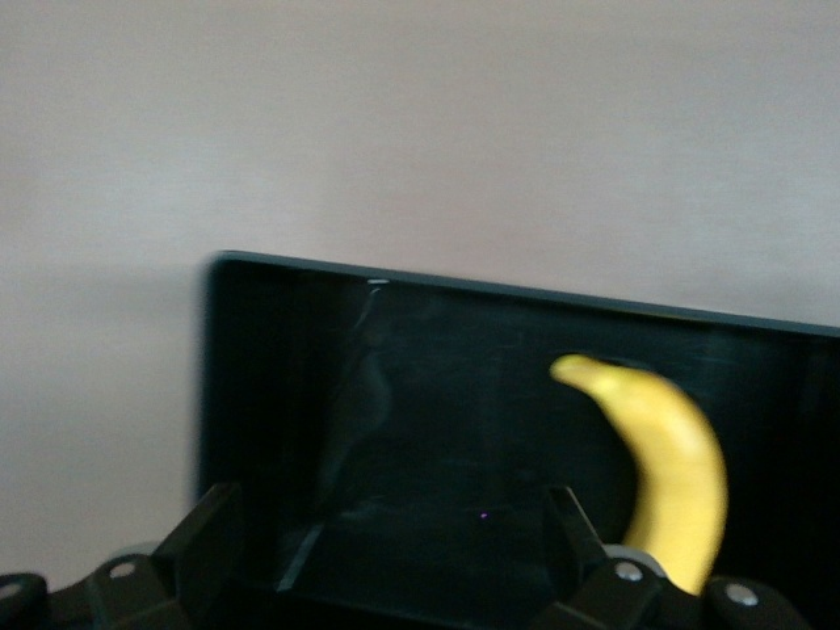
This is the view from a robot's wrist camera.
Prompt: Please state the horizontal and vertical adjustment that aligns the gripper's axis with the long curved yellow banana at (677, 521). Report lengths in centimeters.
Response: 14.1 centimeters right / 4.9 centimeters down

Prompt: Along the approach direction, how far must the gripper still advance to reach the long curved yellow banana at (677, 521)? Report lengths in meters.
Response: about 0.092 meters

